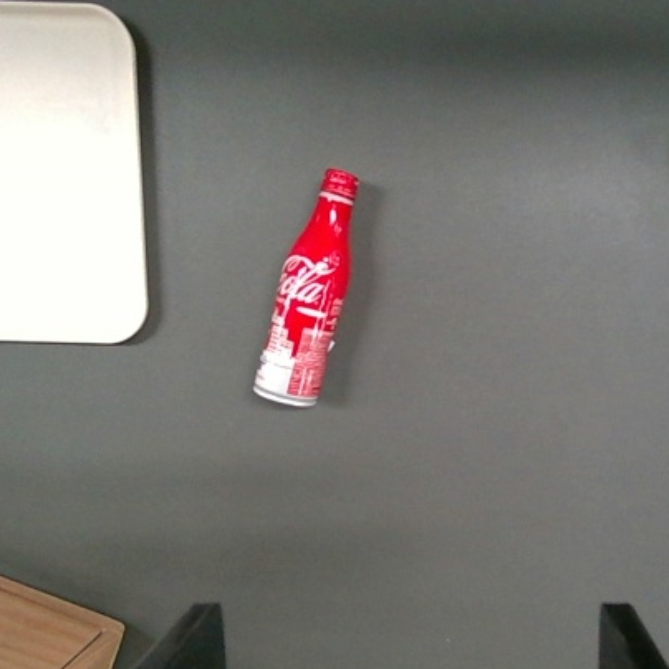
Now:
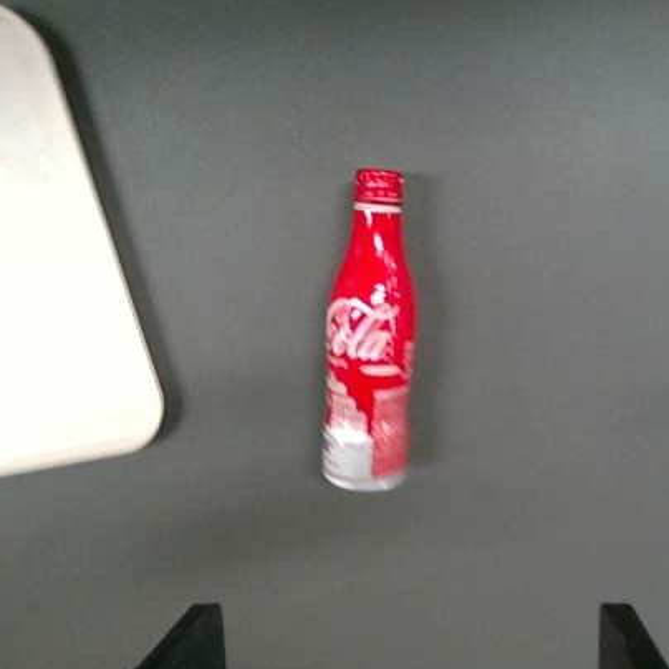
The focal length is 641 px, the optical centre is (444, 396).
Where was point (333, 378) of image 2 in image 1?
[276, 313]
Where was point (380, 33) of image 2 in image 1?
[365, 84]
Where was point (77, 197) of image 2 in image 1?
[125, 149]
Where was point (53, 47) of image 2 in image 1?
[138, 45]
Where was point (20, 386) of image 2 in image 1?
[43, 277]
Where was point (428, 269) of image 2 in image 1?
[367, 254]
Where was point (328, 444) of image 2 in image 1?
[261, 363]
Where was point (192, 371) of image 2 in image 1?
[175, 294]
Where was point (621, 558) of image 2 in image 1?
[476, 519]
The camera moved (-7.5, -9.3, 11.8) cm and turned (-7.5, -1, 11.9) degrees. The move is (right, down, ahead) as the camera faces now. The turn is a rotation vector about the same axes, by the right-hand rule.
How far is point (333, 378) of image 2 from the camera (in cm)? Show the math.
In image 1: (276, 313)
Lens distortion: small
Corrected for the turn = (276, 313) rotated by (7.5, 1, -11.9) degrees = (262, 263)
Parallax in y = 263 - 378 = -115 px
Pixels from centre = 263 - 396 = -133 px
Depth = (focal length × move down - pixels from centre × move ahead) / parallax = (641 × (-9.3) - (-133) × 11.8) / (-115) = (-5961.3 - (-1569.4)) / (-115) = -4391.9 / (-115) = 38.2 cm
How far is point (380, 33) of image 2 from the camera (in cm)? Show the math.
In image 1: (365, 84)
Lens distortion: small
Corrected for the turn = (365, 84) rotated by (7.5, 1, -11.9) degrees = (295, -1)
Parallax in x = 295 - 380 = -85 px
Pixels from centre = 295 - 444 = -149 px
Depth = (focal length × move right - pixels from centre × move ahead) / parallax = (641 × (-7.5) - (-149) × 11.8) / (-85) = (-4807.5 - (-1758.2)) / (-85) = -3049.3 / (-85) = 35.9 cm
